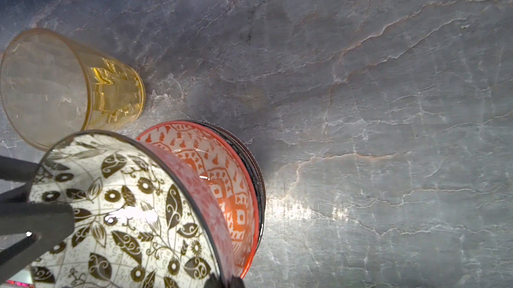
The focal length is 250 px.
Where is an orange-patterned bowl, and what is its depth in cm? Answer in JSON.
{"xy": [184, 138], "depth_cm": 16.7}
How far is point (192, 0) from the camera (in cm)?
23.6
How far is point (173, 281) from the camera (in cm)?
14.9
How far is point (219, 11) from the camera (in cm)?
23.2
